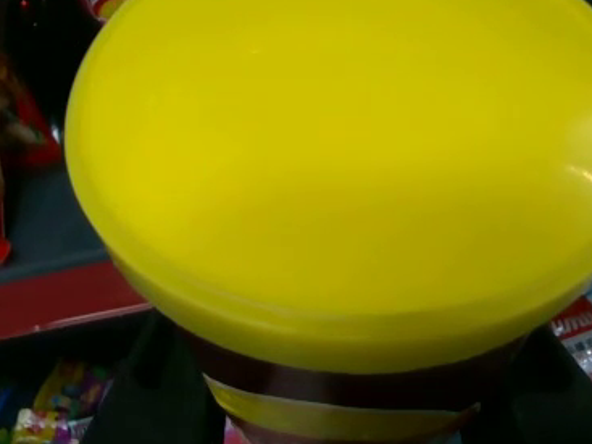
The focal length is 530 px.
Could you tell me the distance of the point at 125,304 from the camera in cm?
33.2

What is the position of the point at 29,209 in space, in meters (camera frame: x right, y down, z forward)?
(-0.214, -0.010, 0.420)

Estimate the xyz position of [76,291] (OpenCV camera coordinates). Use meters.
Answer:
(-0.141, 0.045, 0.335)

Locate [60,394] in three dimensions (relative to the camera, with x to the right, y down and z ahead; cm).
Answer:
(-34.8, 25.5, 76.0)

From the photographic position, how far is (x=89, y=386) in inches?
30.59

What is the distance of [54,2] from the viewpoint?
505 mm

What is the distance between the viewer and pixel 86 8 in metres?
0.46

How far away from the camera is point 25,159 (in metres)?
0.49

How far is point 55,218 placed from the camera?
0.40 metres

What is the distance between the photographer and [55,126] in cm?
50.3

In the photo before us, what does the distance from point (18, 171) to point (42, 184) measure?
49 mm

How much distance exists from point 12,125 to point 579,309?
0.68m

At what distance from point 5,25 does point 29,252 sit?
0.804ft

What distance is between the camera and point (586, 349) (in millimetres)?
629

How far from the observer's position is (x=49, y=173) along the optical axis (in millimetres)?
471
